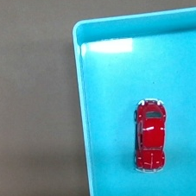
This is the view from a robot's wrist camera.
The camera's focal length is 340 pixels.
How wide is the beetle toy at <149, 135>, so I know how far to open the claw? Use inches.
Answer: Just about 1.7 in.
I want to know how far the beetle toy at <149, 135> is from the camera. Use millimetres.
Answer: 507 mm or so.
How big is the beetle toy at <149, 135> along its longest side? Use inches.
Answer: About 4.4 in.
